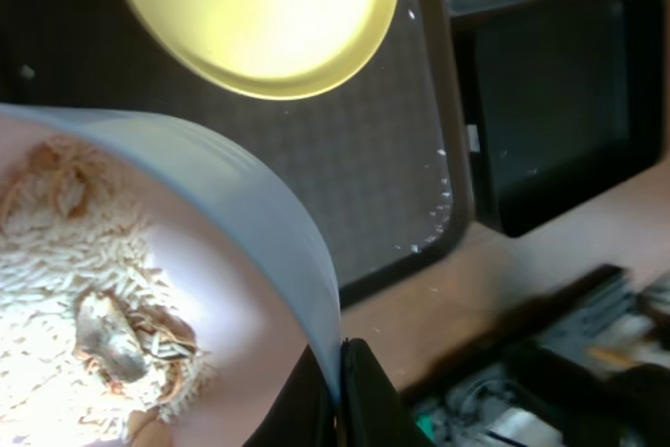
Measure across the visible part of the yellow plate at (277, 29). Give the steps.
Physical size ≈ 15.1 cm
Edges: (153, 33), (384, 33)
Apparent size = 384 − 153 = 231 px
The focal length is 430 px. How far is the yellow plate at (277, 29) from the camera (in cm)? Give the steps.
Distance = focal length × physical size / apparent size = 430 × 15.1 / 231 = 28.1 cm
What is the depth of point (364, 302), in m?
0.34
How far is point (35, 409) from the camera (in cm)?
12.4
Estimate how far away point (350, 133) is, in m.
0.32
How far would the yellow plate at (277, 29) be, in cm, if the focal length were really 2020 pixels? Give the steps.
Distance = focal length × physical size / apparent size = 2020 × 15.1 / 231 = 132.0 cm
